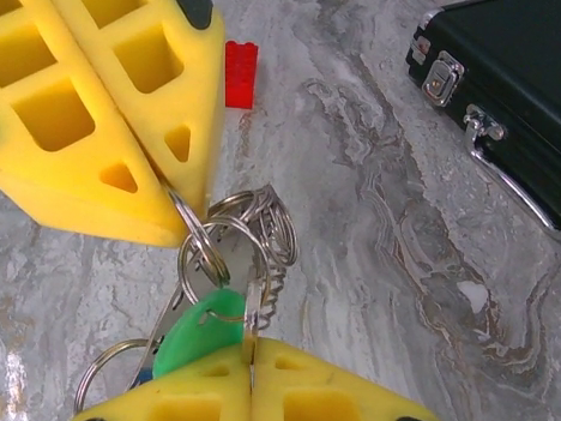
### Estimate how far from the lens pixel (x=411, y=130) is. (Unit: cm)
39.4 centimetres.

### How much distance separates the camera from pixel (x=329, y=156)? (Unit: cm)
Roughly 36.9 centimetres from the viewpoint.

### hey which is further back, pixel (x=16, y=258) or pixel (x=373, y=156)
Pixel (x=373, y=156) is the farther one.

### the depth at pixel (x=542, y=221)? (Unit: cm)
34.3 centimetres or so.

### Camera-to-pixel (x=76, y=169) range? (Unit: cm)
Estimated at 7.5 centimetres.

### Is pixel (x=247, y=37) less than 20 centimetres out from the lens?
No

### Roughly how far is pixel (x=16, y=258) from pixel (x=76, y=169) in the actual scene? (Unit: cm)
Somewhere around 25.8 centimetres.

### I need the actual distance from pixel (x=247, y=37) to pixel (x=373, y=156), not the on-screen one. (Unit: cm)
Roughly 18.1 centimetres in a straight line.

